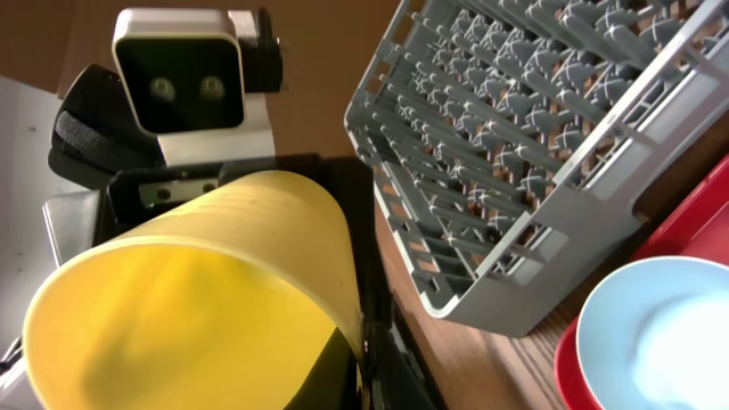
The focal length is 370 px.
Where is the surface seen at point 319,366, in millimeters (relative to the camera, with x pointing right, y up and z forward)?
(-8, -30, 69)

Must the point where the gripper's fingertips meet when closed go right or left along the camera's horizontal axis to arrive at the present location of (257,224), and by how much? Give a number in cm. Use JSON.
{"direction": "left", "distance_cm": 2.3}

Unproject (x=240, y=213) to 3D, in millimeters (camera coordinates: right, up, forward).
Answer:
(-28, -2, 86)

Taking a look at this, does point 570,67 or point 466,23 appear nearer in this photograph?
point 570,67

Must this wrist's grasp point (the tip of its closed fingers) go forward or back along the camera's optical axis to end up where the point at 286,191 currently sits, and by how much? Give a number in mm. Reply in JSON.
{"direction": "forward", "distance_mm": 23}

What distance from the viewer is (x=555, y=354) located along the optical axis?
12.31 inches

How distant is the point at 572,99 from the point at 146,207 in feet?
1.079

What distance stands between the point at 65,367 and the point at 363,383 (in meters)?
0.070

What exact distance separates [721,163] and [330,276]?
0.309 meters

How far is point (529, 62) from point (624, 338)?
0.301 m

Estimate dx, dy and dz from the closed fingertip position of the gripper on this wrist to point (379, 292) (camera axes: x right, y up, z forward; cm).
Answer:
(0.7, 0.5, 3.2)

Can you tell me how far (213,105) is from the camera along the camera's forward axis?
0.152 metres

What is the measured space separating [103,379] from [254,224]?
5.9 cm

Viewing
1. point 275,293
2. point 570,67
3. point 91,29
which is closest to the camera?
point 275,293

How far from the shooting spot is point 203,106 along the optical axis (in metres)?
0.151

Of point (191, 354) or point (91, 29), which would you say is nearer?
point (191, 354)

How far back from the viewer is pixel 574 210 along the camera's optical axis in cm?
27.6

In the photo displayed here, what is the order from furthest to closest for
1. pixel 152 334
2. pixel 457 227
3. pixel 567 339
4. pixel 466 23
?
pixel 466 23 > pixel 457 227 > pixel 567 339 > pixel 152 334

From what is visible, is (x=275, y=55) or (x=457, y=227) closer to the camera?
(x=275, y=55)

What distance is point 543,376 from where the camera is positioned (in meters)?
0.337

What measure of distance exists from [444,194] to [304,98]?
413 millimetres

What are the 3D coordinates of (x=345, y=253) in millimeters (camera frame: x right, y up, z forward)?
(-5, -15, 112)

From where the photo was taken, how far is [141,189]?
0.545 ft

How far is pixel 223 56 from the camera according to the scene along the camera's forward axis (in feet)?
0.457

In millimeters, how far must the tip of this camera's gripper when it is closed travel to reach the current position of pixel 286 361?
38

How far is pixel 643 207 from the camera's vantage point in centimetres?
28.7

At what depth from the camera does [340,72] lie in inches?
29.30
